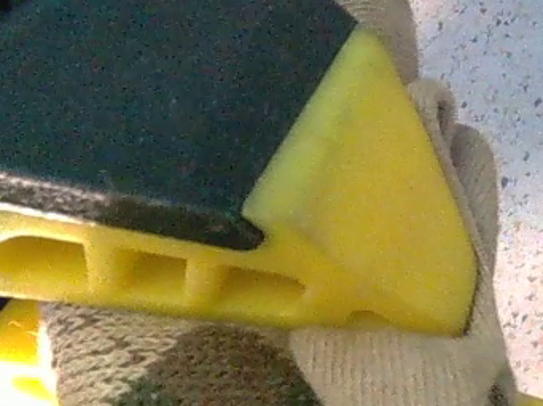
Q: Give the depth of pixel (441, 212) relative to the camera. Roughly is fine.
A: 8 cm
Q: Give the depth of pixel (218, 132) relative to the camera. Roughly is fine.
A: 6 cm
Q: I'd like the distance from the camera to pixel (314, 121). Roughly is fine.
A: 7 cm
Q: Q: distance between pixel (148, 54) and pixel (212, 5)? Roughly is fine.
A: 1 cm
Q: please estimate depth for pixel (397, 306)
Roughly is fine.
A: 7 cm
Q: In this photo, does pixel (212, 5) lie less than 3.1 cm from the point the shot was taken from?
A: No
